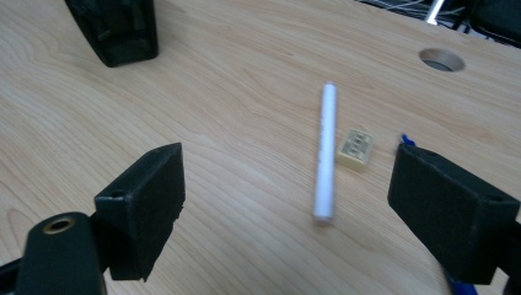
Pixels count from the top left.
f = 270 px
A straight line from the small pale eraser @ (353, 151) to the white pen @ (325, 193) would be 4 cm long.
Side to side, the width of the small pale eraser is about 2 cm.
